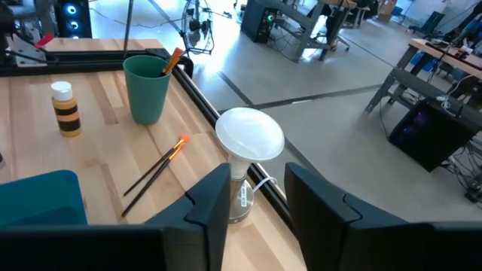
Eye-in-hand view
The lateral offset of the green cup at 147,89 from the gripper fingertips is 18.2 centimetres to the left.
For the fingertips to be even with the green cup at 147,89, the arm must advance 35.8 centimetres.
